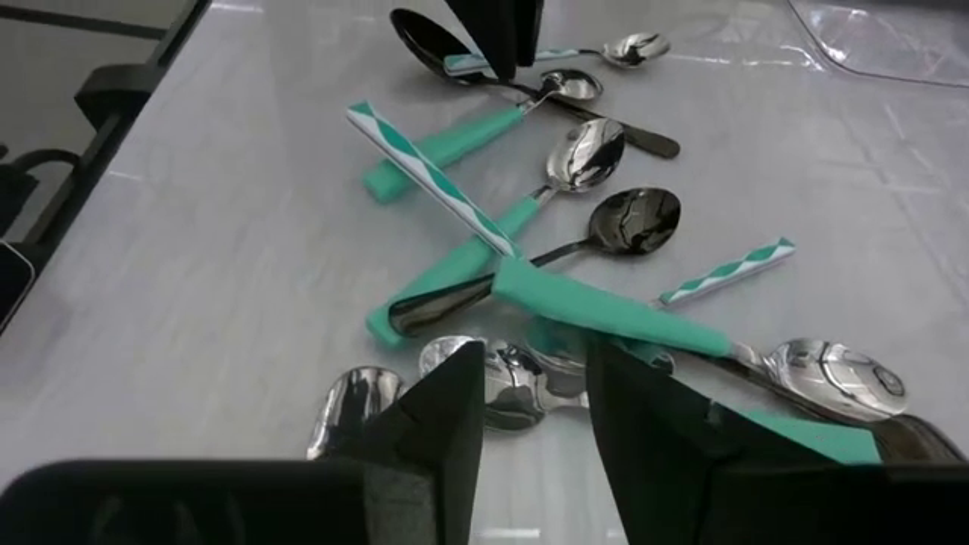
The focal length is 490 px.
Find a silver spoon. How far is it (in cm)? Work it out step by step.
Pixel: (368, 388)
Edges: (309, 442), (388, 370)
Apparent size = sqrt((388 - 309)^2 + (442 - 370)^2) = 107 px
Real size ≈ 3.8 cm
Depth = focal length * real size / apparent size = 490 * 3.8 / 107 = 17.4 cm
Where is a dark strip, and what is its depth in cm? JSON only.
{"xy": [118, 31], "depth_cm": 166.2}
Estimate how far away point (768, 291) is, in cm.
25.9
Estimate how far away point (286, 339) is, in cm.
20.6
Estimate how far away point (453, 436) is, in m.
0.065
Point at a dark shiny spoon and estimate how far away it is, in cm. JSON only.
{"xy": [633, 220], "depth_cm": 25.5}
